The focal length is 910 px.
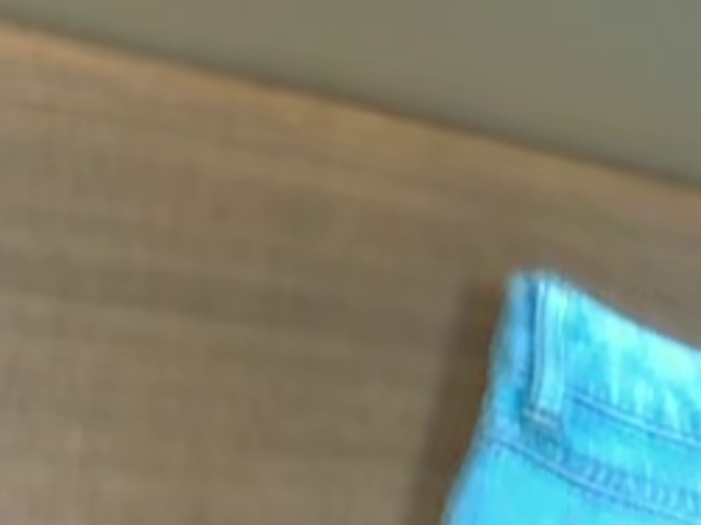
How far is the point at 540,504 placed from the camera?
28.2 centimetres

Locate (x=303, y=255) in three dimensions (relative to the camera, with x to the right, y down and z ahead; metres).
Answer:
(-0.016, -0.003, 0.300)

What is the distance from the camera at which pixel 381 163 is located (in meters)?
0.334

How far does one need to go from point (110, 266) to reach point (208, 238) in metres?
0.033

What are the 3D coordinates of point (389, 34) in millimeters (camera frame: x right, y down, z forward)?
(13, -79, 309)

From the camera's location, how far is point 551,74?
327 millimetres

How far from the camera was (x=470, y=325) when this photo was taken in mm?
311

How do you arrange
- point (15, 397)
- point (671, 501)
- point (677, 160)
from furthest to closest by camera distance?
1. point (677, 160)
2. point (671, 501)
3. point (15, 397)

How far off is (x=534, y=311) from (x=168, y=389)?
0.127m

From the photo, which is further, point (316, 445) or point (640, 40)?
point (640, 40)

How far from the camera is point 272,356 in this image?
27.8cm

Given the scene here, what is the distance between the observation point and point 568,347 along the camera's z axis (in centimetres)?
31.0

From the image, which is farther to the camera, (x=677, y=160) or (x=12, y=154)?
(x=677, y=160)

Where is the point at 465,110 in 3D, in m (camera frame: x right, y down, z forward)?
(0.043, -0.058, 0.345)

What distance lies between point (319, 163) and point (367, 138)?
0.025m

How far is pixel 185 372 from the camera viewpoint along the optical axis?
0.869 feet

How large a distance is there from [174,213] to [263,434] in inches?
3.03

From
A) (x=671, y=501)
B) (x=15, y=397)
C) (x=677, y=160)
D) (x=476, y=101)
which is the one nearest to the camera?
(x=15, y=397)

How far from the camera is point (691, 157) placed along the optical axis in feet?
1.220

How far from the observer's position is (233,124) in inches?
12.56

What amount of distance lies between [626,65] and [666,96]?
26mm

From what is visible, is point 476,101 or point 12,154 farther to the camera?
point 476,101

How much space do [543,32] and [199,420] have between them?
6.75 inches
